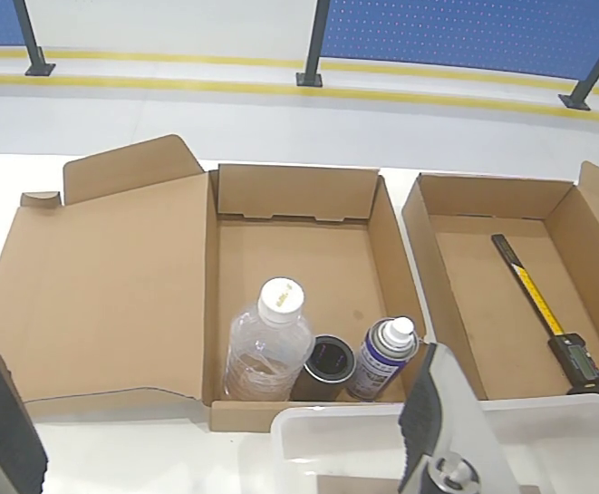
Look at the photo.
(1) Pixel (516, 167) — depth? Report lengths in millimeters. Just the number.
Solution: 2256
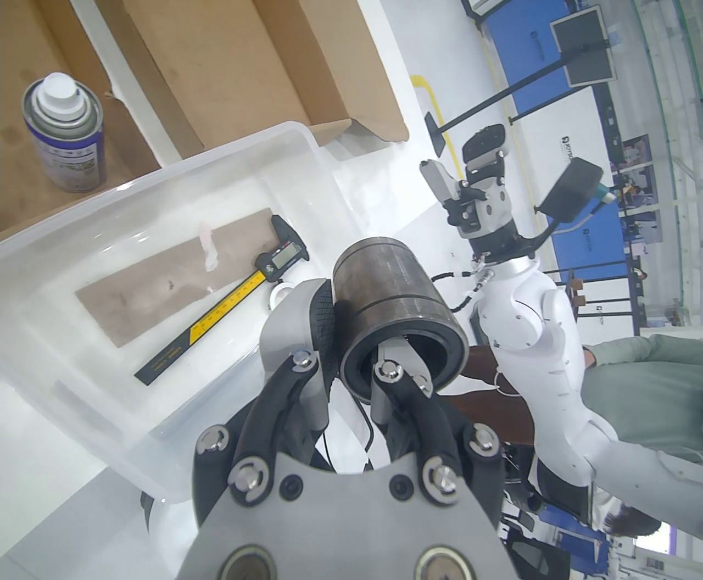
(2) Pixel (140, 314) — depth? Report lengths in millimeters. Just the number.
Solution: 240
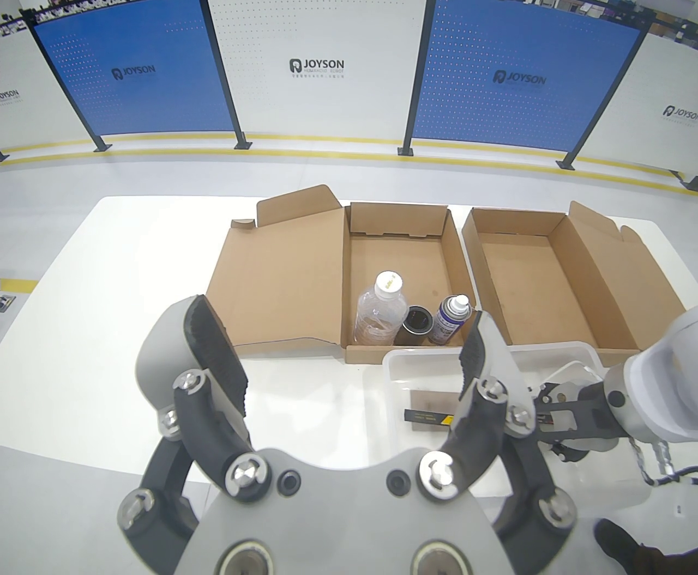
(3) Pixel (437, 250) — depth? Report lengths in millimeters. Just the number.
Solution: 560
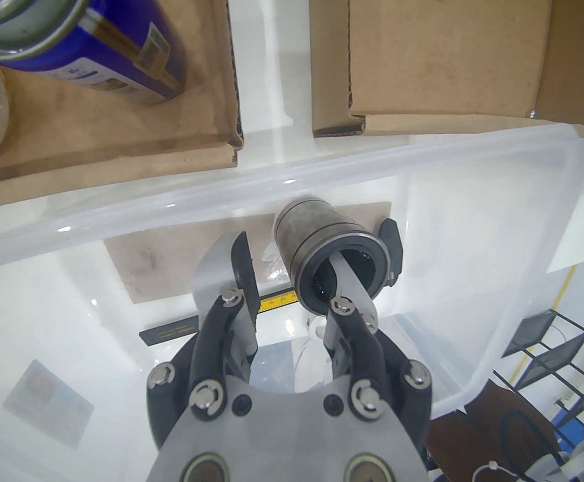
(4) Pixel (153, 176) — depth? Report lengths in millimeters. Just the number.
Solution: 78
